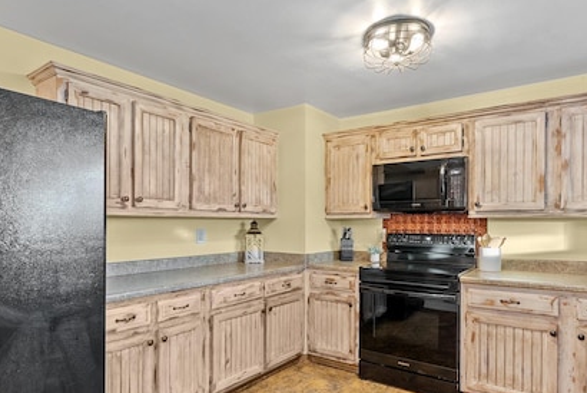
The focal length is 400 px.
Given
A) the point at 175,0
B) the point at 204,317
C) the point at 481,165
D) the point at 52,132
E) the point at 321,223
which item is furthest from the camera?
the point at 321,223

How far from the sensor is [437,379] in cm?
281

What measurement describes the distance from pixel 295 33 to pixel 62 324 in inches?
77.6

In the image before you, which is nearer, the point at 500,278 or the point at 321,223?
the point at 500,278

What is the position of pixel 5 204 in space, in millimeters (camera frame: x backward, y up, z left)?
(-1551, -35, 1133)

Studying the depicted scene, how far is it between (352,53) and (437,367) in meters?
2.30

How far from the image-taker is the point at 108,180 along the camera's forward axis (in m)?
2.45

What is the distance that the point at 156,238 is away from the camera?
3.14 meters

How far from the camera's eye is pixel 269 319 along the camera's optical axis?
314 centimetres

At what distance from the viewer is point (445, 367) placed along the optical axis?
2.80 m

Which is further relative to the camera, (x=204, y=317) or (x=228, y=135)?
(x=228, y=135)

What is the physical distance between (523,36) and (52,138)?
261 centimetres

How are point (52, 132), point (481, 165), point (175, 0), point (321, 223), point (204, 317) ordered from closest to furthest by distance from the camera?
point (52, 132) → point (175, 0) → point (204, 317) → point (481, 165) → point (321, 223)

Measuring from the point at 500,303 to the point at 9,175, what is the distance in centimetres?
289

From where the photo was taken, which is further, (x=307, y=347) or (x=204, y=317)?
(x=307, y=347)

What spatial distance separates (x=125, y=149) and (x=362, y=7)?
1.65 m

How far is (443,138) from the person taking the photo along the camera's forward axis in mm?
3316

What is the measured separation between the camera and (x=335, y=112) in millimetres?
4065

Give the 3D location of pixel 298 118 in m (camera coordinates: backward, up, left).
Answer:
(-3.79, 0.73, -0.05)

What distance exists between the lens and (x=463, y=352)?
110 inches

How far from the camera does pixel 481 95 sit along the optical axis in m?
3.45

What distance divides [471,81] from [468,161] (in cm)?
62

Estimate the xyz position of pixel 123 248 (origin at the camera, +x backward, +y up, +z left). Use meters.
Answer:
(-2.90, -0.39, 1.26)
